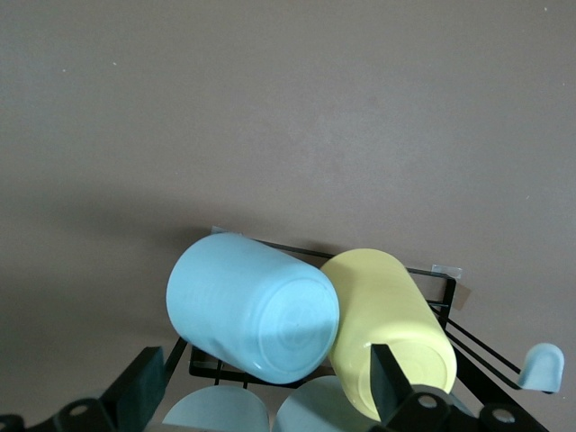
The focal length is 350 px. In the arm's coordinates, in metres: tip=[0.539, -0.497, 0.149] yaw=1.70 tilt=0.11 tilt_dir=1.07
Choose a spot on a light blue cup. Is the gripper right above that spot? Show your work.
Light blue cup: pixel (253, 307)
Spot straight below the gripper: (268, 351)
Gap right in the image ~ -0.006 m
Gap up in the image ~ 0.023 m
Image right, in the arm's axes = (cos(yaw), sin(yaw)) = (cos(1.70), sin(1.70)) = (-0.129, 0.992)
Image up, in the arm's axes = (-sin(yaw), cos(yaw)) = (-0.992, -0.129)
Move = gap right * image right + gap up * image up = -0.006 * (-0.129, 0.992) + 0.023 * (-0.992, -0.129) = (-0.022, -0.009) m
Target = tip + move = (0.539, -0.497) + (-0.022, -0.009) = (0.517, -0.506) m
Distance to move = sqrt((-0.022)**2 + (-0.009)**2) = 0.024 m
Lined up (within 0.02 m)? 0.024 >= 0.02, so no
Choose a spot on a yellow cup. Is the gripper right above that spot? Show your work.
Yellow cup: pixel (387, 328)
Spot straight below the gripper: (268, 351)
Gap right in the image ~ 0.057 m
Gap up in the image ~ 0.009 m
Image right, in the arm's axes = (cos(yaw), sin(yaw)) = (cos(1.70), sin(1.70)) = (-0.129, 0.992)
Image up, in the arm's axes = (-sin(yaw), cos(yaw)) = (-0.992, -0.129)
Move = gap right * image right + gap up * image up = 0.057 * (-0.129, 0.992) + 0.009 * (-0.992, -0.129) = (-0.016, 0.055) m
Target = tip + move = (0.539, -0.497) + (-0.016, 0.055) = (0.523, -0.442) m
Distance to move = sqrt((-0.016)**2 + 0.055**2) = 0.057 m
Lined up (within 0.02 m)? 0.057 >= 0.02, so no
